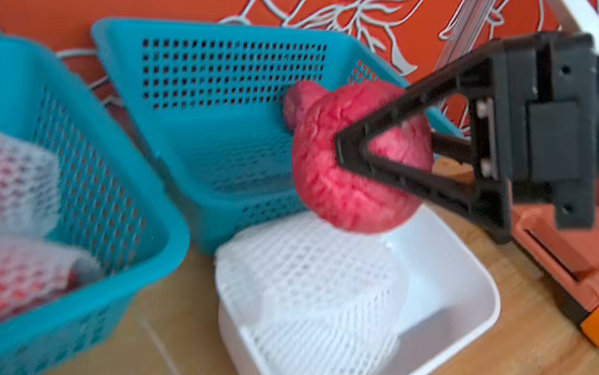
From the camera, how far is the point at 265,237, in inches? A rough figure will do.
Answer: Roughly 13 inches from the viewpoint.
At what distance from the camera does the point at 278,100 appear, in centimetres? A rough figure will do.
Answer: The camera is 62 centimetres from the point at 278,100.
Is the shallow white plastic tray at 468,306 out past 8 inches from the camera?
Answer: Yep.
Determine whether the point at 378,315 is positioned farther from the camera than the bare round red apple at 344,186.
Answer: Yep.
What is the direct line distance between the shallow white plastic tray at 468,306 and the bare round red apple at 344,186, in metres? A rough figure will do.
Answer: Close to 0.27 metres.
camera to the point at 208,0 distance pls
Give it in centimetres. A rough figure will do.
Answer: Approximately 53 centimetres.
